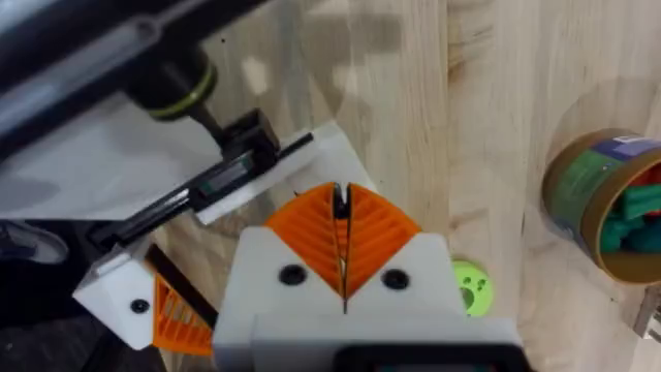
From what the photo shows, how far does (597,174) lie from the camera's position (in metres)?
0.35

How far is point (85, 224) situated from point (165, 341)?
1.22m

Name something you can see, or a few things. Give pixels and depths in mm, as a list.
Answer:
- bucket (604, 208): 333 mm
- green disc (474, 287): 444 mm

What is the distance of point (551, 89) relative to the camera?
390mm

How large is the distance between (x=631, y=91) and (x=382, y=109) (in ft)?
0.89

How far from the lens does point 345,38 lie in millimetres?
349

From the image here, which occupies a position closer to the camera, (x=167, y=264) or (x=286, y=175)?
(x=286, y=175)

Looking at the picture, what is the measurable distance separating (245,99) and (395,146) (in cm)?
15.7

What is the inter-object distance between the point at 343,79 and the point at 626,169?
0.27m

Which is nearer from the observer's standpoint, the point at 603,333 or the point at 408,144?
the point at 408,144

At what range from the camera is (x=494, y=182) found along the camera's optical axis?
420mm

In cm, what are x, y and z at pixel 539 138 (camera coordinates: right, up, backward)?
(22.1, 4.5, -40.8)

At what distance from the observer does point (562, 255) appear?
1.536 ft

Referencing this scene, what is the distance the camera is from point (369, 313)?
0.353 feet

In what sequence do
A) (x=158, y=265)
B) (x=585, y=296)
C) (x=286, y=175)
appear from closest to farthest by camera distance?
(x=286, y=175) → (x=158, y=265) → (x=585, y=296)

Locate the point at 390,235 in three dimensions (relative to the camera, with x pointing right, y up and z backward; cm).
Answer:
(2.1, -2.1, -14.4)

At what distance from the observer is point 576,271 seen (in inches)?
18.88

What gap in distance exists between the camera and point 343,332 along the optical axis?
0.10 m
